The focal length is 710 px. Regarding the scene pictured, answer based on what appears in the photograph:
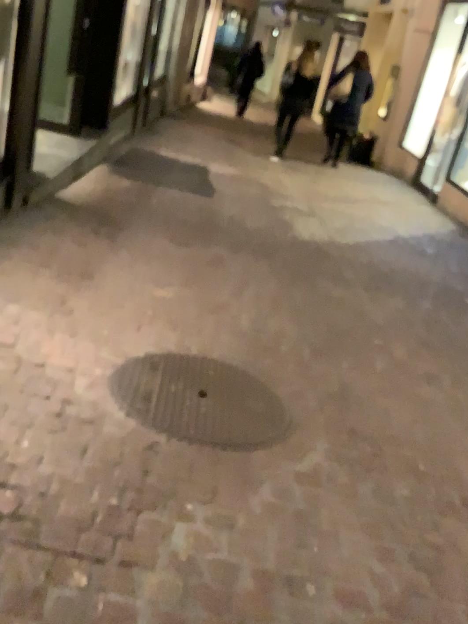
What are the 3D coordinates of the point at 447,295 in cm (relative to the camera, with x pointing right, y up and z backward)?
(146, 11, -490)

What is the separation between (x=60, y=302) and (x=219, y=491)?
1.45 meters

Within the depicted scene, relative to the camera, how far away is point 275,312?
386 cm

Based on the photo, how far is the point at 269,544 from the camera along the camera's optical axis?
1968 mm

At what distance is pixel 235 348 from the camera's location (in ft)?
10.7

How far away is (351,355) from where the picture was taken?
11.5 feet

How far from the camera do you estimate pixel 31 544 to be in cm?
174

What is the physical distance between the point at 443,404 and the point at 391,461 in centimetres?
72

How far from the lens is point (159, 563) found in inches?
70.5

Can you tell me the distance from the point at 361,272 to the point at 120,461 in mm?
3153

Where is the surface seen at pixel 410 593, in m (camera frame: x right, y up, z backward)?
(0.46, -0.74, -1.91)

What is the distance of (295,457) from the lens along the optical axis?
2.45 m

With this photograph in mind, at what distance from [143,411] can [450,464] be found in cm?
115

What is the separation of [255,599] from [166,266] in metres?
2.65

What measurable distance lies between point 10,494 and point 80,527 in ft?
0.70

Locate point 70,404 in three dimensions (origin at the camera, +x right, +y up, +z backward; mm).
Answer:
(-552, -313, -2416)

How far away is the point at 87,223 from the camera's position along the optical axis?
458 centimetres

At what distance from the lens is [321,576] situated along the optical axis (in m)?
1.88
